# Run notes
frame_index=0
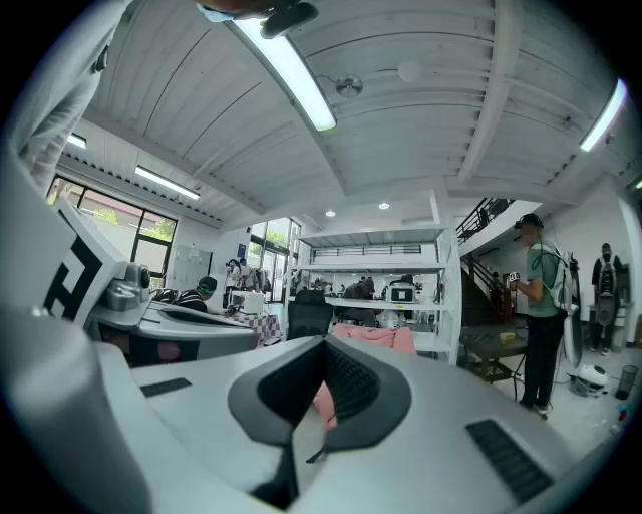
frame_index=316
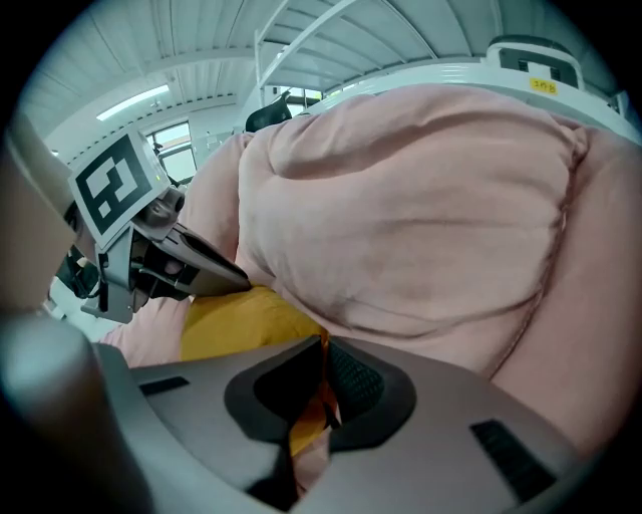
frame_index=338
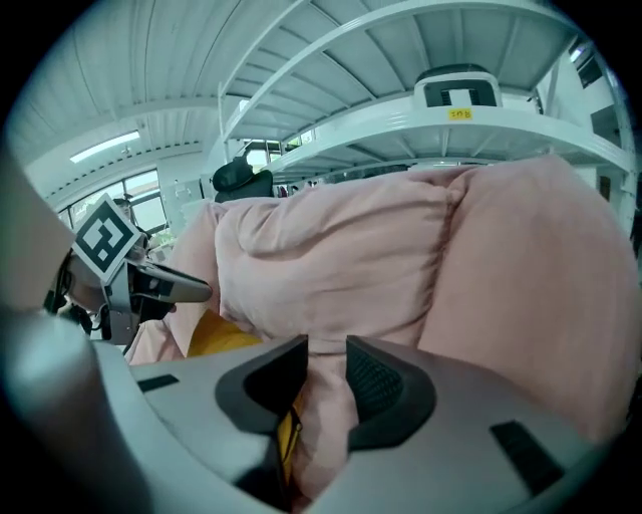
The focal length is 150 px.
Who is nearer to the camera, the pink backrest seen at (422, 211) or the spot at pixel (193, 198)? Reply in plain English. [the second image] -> Comparing the pink backrest seen at (422, 211) with the spot at pixel (193, 198), the nearer to the camera is the pink backrest seen at (422, 211).
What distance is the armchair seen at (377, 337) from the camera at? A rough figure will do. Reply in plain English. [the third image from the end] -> The estimated depth of the armchair seen at (377, 337) from the camera is 1.1 meters.
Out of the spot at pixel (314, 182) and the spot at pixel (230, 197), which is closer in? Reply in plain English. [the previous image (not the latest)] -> Of the spot at pixel (314, 182) and the spot at pixel (230, 197), the lower depth value goes to the spot at pixel (314, 182).
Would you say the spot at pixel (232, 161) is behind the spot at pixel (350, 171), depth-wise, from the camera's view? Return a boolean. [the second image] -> True
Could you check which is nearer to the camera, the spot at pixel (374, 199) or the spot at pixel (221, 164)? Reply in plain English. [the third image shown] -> Of the two, the spot at pixel (374, 199) and the spot at pixel (221, 164), the one nearest the camera is the spot at pixel (374, 199).
